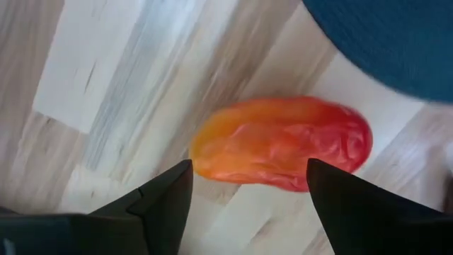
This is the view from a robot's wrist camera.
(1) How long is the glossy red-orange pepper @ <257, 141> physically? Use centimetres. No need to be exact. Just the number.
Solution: 12
